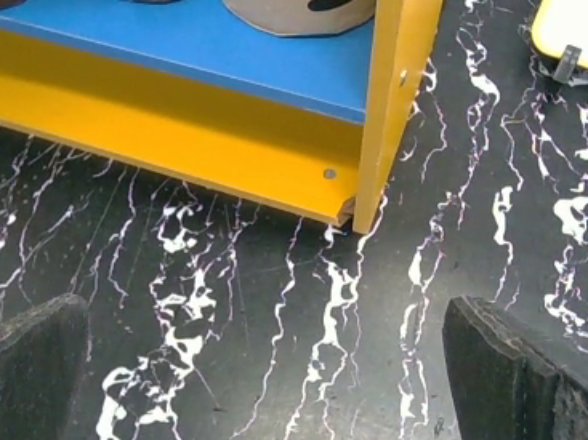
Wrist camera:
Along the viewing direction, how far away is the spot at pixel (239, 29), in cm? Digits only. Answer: 39
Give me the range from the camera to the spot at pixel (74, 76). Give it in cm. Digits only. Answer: 54
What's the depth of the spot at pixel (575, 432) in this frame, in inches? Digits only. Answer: 3
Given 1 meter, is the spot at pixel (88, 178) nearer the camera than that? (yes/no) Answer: Yes.
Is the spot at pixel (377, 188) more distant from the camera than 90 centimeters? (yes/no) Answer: No.
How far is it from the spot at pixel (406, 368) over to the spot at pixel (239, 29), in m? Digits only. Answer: 0.25
